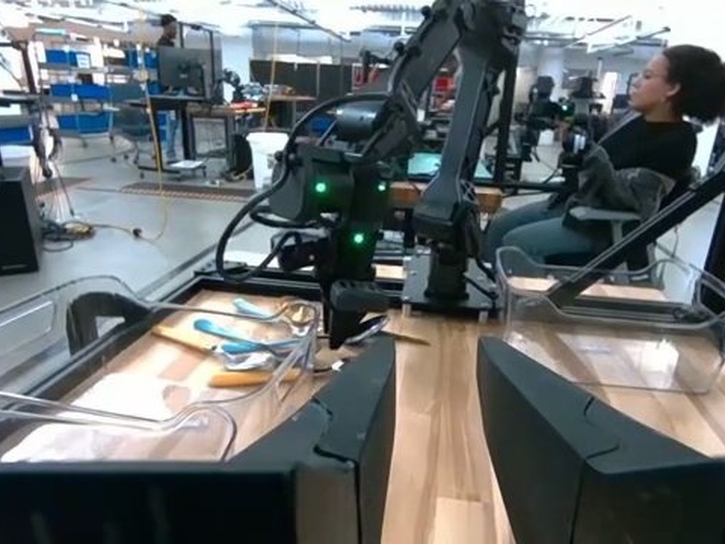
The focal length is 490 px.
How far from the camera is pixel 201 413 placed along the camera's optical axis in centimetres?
46.8

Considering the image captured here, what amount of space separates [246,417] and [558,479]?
1.421 feet

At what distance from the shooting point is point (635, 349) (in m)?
0.514

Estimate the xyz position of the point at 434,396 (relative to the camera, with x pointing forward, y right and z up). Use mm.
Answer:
(501, 75, -129)

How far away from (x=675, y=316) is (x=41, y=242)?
374.3 centimetres

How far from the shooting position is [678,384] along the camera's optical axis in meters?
0.510

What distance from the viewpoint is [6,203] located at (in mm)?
2995

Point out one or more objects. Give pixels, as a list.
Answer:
- person (635, 144)

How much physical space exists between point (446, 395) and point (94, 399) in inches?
13.57

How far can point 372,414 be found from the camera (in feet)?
0.224

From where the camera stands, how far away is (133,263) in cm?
325.4

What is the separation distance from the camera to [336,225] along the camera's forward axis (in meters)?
0.515

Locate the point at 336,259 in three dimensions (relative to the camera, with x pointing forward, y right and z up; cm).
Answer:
(52.4, -2.7, 1.4)

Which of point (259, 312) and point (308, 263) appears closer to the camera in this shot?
point (308, 263)

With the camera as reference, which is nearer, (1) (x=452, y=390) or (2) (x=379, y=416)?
(2) (x=379, y=416)

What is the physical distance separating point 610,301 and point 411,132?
1.239 feet

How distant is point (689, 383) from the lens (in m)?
0.507

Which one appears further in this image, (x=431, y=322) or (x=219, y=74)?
(x=219, y=74)
